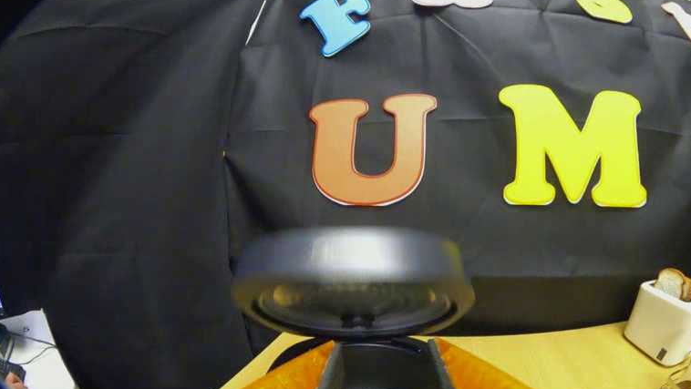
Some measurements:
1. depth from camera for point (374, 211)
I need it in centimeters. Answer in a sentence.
That's 61.2 centimetres.
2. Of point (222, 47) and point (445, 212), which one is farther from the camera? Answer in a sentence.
I'd go with point (222, 47).
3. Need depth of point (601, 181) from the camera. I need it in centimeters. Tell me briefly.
40.5 centimetres, roughly.
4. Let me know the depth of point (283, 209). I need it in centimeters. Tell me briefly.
Roughly 68.9 centimetres from the viewpoint.
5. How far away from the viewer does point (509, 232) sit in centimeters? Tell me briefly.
50.4 centimetres or so.
